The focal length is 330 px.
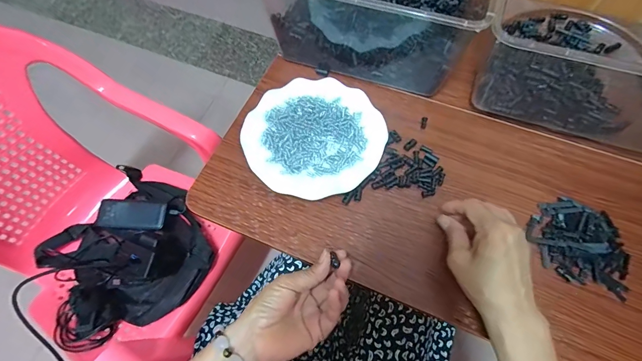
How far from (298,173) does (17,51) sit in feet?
1.449

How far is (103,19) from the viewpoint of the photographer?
1.294 meters

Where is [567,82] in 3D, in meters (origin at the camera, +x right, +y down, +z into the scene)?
(0.343, -0.136, 0.457)

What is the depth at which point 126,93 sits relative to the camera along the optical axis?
56.7cm

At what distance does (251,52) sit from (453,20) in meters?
1.018

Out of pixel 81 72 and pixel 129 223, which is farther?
pixel 129 223

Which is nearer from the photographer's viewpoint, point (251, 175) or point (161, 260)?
point (251, 175)

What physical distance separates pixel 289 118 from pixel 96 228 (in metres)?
0.473

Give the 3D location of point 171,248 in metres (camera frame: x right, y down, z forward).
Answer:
(-0.286, 0.130, 0.628)

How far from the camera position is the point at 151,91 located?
1.073 metres

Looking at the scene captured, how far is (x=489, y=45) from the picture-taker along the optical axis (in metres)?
0.494

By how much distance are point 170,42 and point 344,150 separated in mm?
1087

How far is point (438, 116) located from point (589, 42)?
27.6 centimetres

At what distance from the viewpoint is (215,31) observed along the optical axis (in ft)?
4.127

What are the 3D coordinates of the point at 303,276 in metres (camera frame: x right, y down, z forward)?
(-0.018, 0.097, 0.332)

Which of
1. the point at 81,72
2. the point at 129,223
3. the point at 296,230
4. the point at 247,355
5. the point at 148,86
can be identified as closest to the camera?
the point at 247,355

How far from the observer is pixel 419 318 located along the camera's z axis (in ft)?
1.465

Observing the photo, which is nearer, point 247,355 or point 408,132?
point 247,355

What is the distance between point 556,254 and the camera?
37.9 centimetres

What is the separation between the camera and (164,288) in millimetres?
577

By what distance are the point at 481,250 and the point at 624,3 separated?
0.519 metres

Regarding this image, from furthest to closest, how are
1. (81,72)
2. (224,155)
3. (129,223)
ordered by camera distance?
(129,223), (81,72), (224,155)

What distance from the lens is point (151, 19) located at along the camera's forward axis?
4.204ft
